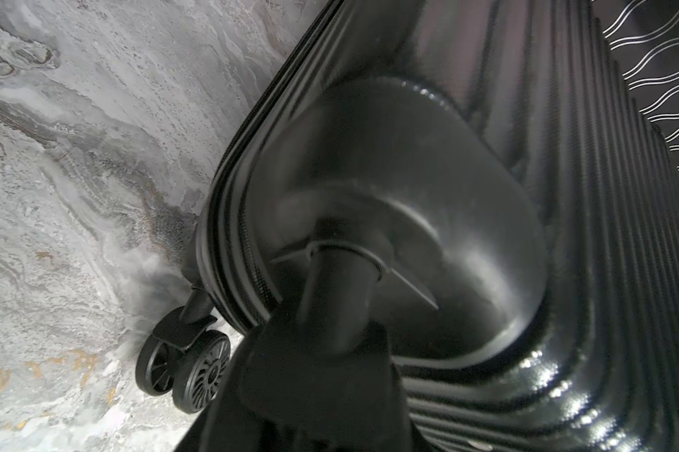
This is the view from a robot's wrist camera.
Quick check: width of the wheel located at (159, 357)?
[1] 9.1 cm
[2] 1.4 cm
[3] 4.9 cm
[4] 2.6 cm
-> 4
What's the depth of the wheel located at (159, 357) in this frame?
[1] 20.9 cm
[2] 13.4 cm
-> 1
